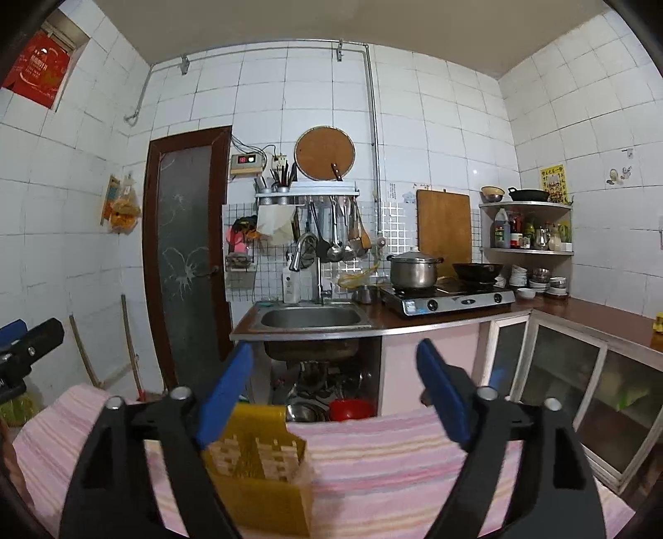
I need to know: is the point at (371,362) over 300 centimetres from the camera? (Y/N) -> N
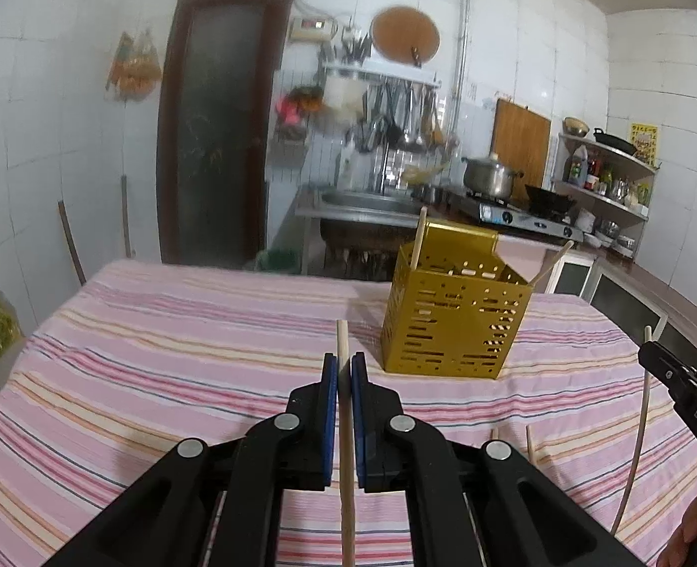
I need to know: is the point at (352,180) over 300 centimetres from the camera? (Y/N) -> N
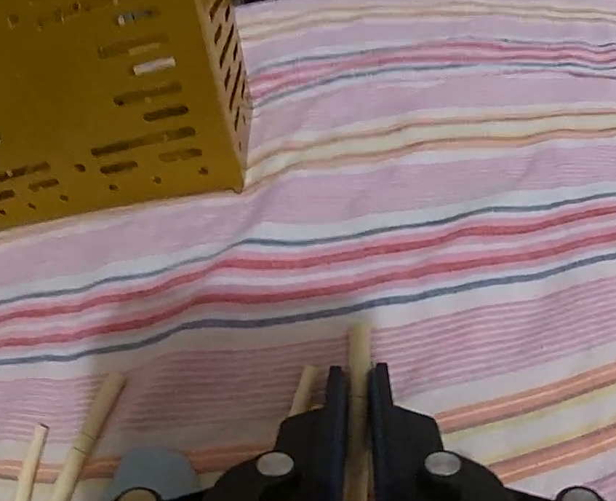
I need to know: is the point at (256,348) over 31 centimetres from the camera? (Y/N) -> N
